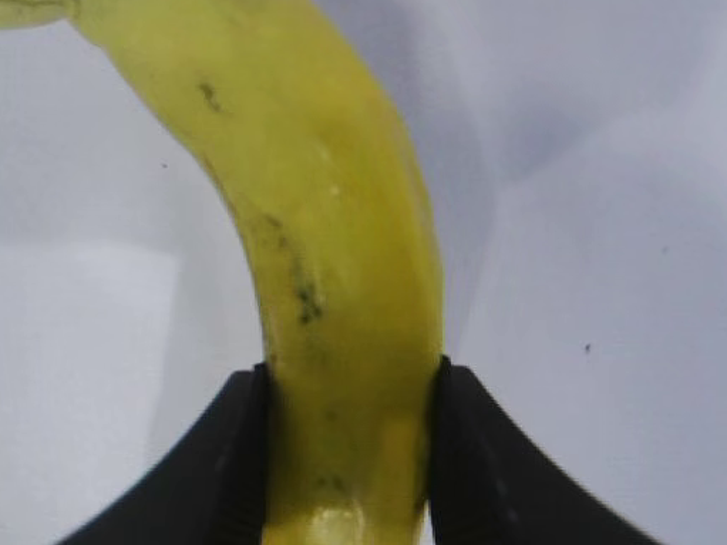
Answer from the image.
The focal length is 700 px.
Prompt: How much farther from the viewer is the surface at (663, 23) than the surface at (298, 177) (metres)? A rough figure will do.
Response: 0.08m.

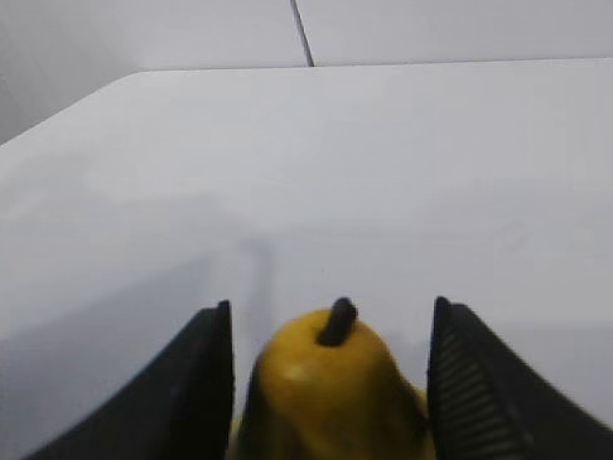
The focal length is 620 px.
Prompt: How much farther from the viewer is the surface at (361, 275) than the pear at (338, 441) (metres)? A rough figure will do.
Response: 0.17m.

